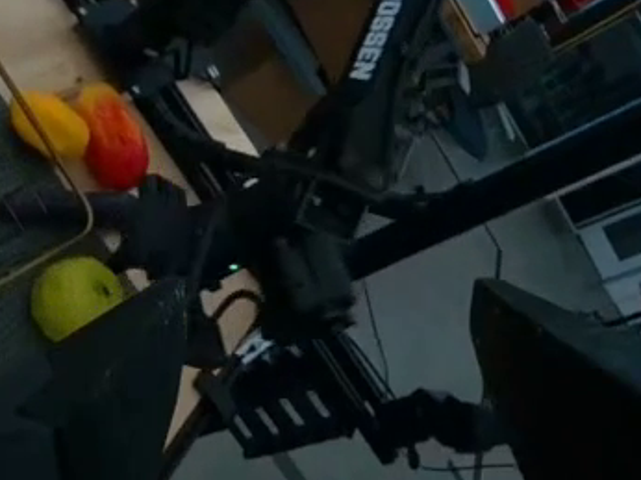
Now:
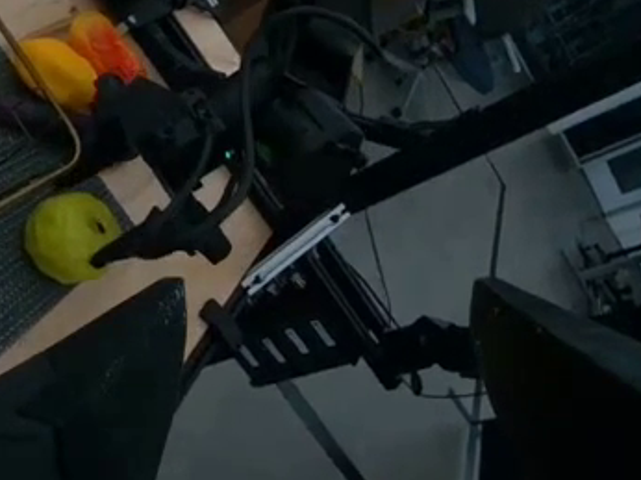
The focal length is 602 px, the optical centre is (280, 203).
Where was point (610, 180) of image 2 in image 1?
[607, 247]
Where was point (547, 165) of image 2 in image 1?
[544, 231]
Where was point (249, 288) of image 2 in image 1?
[243, 356]
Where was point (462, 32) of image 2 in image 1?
[457, 101]
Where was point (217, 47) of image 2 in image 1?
[217, 116]
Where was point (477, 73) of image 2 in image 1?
[471, 138]
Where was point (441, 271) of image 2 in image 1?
[440, 337]
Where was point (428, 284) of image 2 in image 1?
[427, 350]
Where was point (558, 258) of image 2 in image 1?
hidden
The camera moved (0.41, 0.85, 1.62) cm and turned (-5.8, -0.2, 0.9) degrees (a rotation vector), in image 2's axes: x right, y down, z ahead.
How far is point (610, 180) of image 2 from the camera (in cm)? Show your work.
Match in image 1: (607, 247)
Lens distortion: small
Without the rotation = (607, 247) rotated by (5.8, 0.2, -0.9) degrees = (609, 181)
Shift in x = 609 - 610 = -1 px, too small to triangulate
Depth by eye ≈ 594.2 cm
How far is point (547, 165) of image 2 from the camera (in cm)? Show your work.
Match in image 1: (544, 231)
Lens distortion: small
Without the rotation = (544, 231) rotated by (5.8, 0.2, -0.9) degrees = (547, 166)
Shift in y = 166 - 165 = 1 px, too small to triangulate
Depth by eye ≈ 595.9 cm
